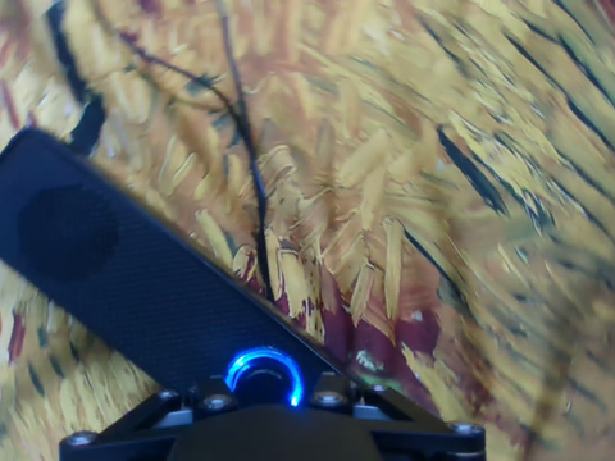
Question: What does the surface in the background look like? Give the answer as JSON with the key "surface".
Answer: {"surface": "mostly yellow, painting-like pattern of thick brushstrokes with dark and reddish streaks"}

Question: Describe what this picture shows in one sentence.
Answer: A close view from a robot's wrist or hand-held gripper shows a long dark rectangular object on a yellow surface patterned like thick brushstrokes, with part of the black gripper and a glowing blue ring at the bottom.

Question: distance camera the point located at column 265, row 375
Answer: 26.9 centimeters

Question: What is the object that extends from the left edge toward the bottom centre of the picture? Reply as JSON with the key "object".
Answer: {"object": "long, flat, dark rectangular item with a darker round patch near one end"}

